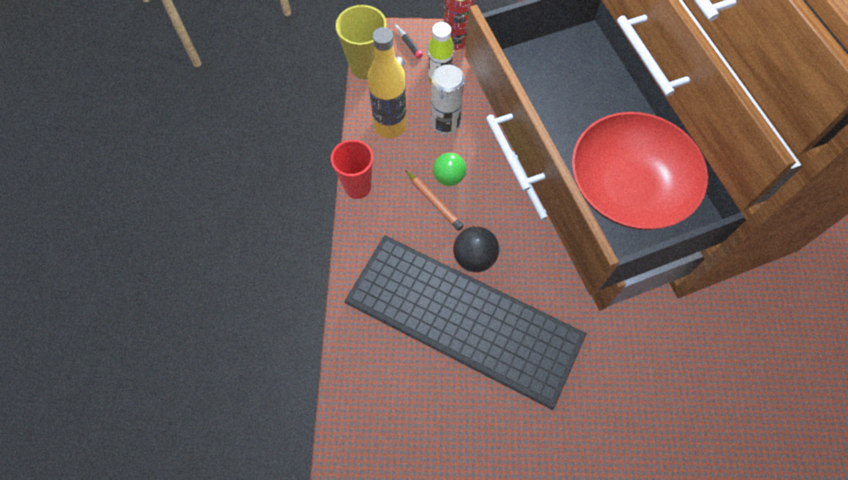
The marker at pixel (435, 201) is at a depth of 43 in.
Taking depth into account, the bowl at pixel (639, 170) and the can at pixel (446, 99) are 13 in apart.
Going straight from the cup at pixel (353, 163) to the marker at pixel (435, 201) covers 6 in.
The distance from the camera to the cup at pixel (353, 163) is 43 in.
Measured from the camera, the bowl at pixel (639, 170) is 37 in away.
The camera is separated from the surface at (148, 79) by 89 in.
